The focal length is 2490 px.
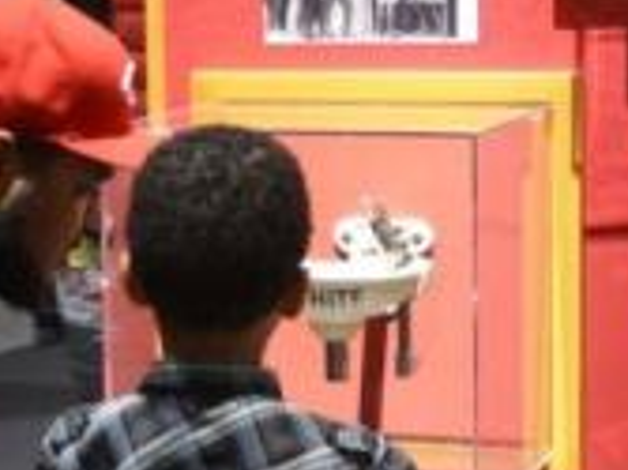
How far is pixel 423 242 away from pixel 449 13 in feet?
0.99

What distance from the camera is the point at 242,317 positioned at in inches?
79.4

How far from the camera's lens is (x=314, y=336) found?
2.82m

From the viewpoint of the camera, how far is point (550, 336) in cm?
295

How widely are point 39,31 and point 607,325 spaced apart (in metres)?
1.34

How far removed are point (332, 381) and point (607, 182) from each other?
1.31 ft

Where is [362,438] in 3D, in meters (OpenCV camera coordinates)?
(0.04, 0.17, 2.04)

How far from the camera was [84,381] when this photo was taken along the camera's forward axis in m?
5.10

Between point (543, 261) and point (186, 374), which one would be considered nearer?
point (186, 374)

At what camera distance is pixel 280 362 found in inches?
113

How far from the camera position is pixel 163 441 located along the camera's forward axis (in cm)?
201

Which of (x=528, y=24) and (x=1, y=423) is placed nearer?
(x=528, y=24)

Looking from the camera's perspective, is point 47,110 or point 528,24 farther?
point 528,24

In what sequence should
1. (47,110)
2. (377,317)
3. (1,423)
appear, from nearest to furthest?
1. (47,110)
2. (377,317)
3. (1,423)

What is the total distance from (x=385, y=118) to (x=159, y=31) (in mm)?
353

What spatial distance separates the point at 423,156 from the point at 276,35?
0.32 meters

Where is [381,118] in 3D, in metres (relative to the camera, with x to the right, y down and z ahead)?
(0.08, -0.13, 2.86)

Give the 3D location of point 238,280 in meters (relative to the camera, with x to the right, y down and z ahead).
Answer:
(-0.06, 0.04, 2.00)

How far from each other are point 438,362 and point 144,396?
2.62 ft

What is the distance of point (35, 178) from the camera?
5.80 feet

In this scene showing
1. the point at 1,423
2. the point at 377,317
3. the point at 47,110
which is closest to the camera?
the point at 47,110

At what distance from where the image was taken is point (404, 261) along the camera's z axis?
275cm

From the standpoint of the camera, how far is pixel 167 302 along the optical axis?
203 centimetres
